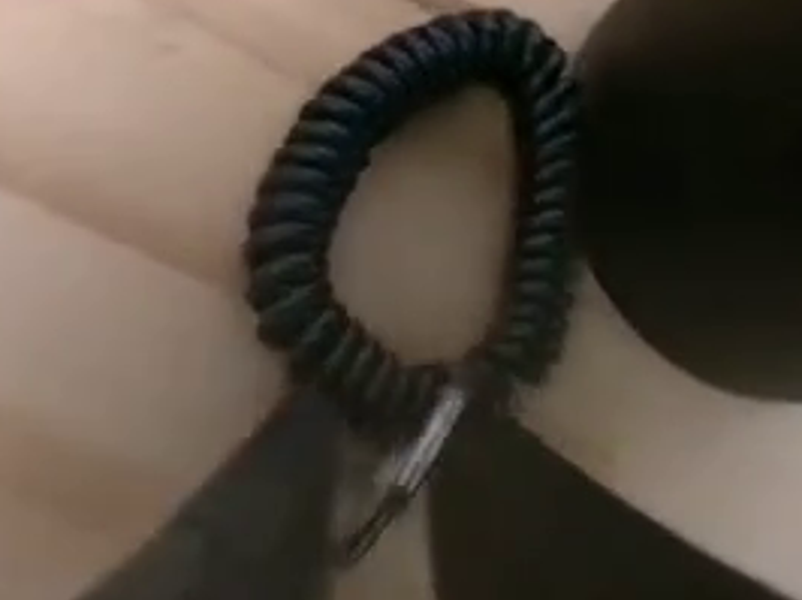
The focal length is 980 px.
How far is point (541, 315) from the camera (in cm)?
12.4
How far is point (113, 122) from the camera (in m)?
0.122
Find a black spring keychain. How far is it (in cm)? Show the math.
Position in the image: (474, 46)
Edges: (404, 506), (414, 30)
Apparent span = sqrt((414 - 404)^2 + (506 - 30)^2) = 476 px
Actual span ≈ 5.9 cm
Depth = focal length * actual span / apparent span = 980 * 5.9 / 476 = 12.1 cm
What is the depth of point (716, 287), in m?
0.115
